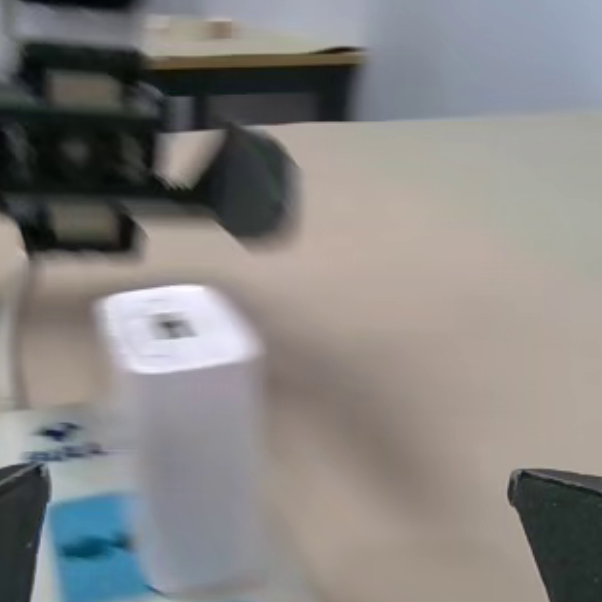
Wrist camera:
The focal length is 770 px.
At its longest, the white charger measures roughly 0.064 meters.
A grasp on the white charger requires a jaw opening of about 0.025 meters.
